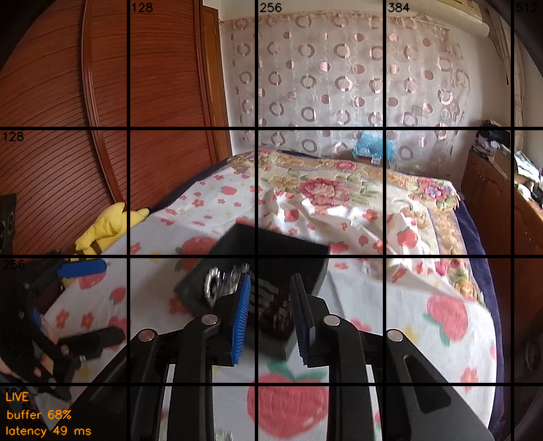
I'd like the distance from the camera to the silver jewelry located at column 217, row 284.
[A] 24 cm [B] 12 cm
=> A
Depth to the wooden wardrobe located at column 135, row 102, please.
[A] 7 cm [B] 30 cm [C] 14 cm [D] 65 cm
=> D
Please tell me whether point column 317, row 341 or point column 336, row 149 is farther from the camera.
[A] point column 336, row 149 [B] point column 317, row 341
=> A
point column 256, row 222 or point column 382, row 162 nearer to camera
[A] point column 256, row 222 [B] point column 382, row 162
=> A
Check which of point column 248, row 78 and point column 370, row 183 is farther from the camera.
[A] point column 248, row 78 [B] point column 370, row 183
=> A
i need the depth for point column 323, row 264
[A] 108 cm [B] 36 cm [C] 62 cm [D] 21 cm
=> D
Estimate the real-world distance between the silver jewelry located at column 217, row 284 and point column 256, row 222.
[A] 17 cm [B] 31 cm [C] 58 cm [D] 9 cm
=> C
